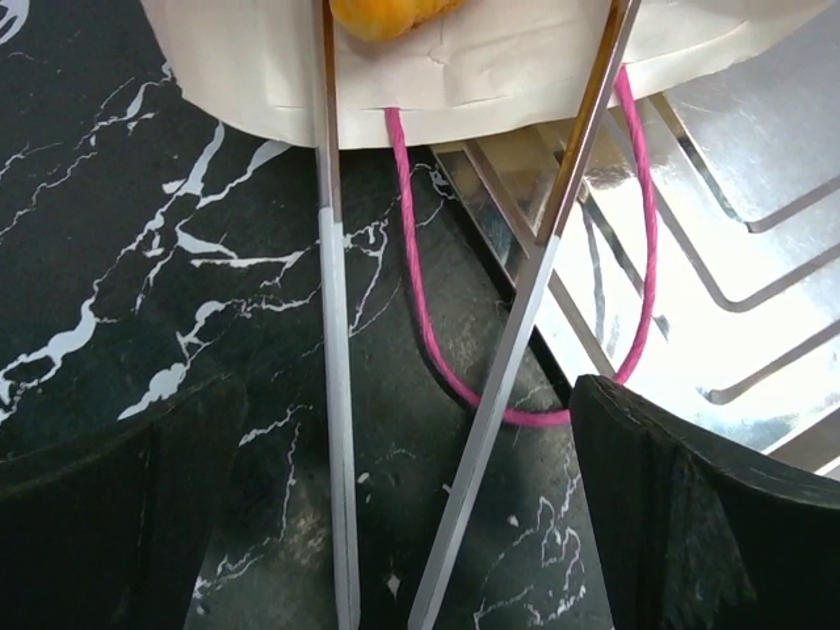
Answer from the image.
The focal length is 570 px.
Query: For someone facing the lens head-on, which arm, right or left, could reach the polished steel tray at (820, 353) without crossing their body?
1. left
2. right
Result: 1
Query: For a narrow frame that holds only half the photo, left or right, which half should go in so the part of the polished steel tray at (820, 353) is excluded?
1. left
2. right
Result: 1
